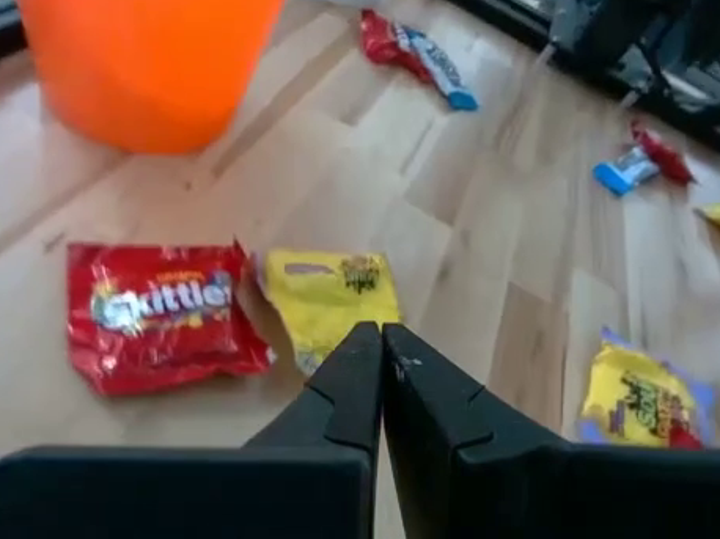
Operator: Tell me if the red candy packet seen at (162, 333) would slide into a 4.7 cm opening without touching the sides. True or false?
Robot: false
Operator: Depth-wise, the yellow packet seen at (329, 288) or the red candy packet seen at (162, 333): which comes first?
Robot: the red candy packet
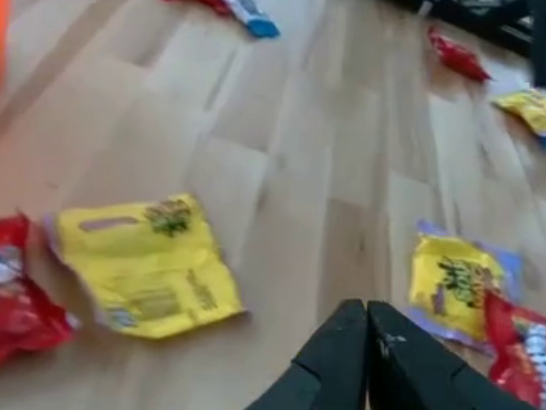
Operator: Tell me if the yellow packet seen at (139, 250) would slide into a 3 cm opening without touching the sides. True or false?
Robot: false
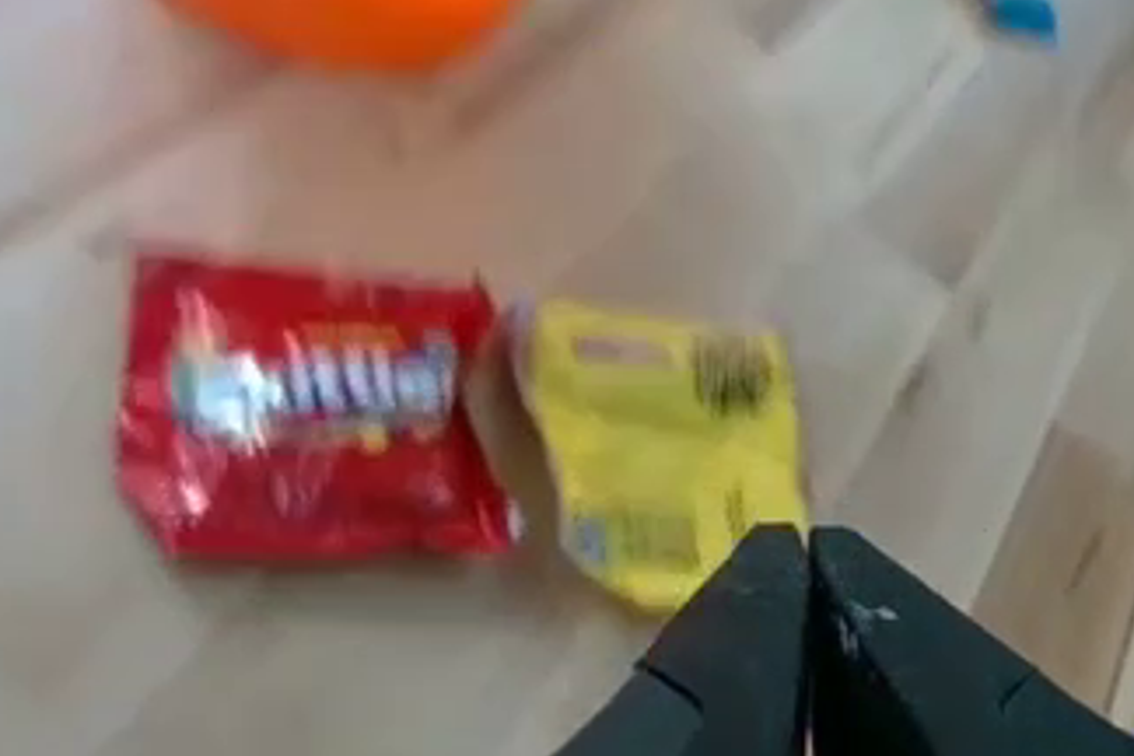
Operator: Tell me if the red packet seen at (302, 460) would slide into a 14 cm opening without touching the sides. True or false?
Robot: true
